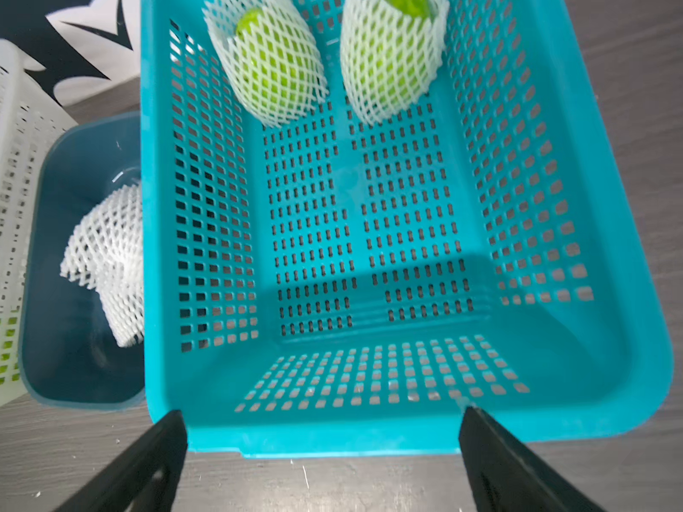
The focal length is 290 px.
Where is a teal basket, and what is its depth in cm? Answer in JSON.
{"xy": [627, 310], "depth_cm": 11.9}
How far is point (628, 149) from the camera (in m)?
0.218
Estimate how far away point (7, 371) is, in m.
0.263
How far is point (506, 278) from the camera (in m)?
0.203
